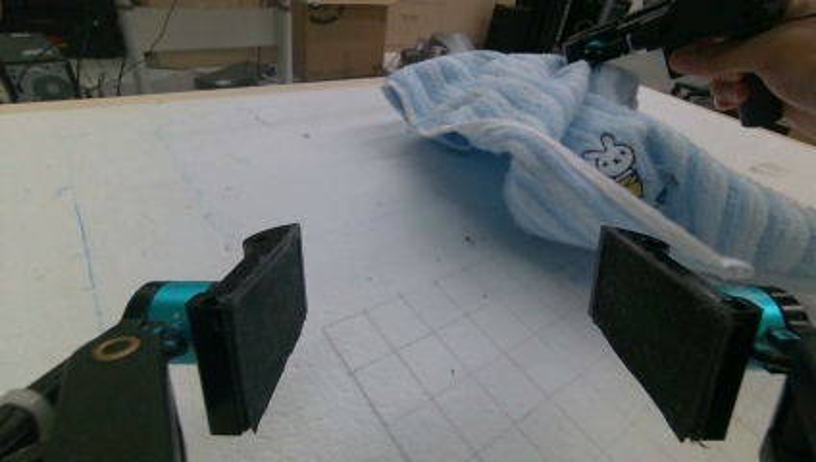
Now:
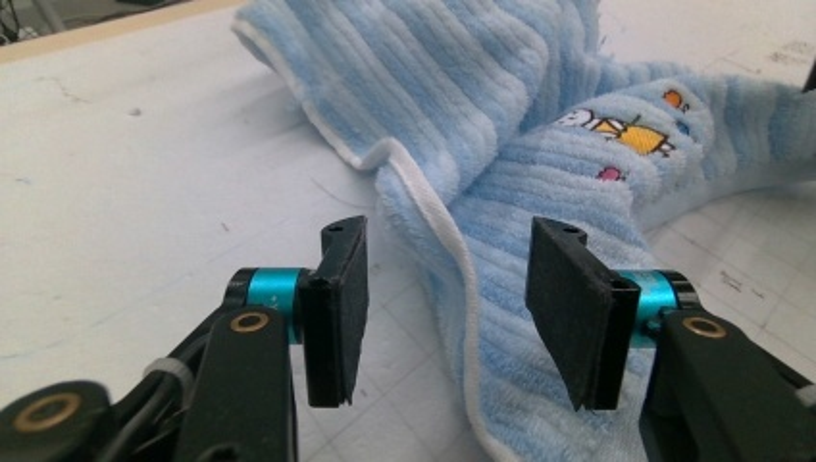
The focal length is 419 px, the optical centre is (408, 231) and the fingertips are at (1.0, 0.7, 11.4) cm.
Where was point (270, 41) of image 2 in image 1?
[405, 90]
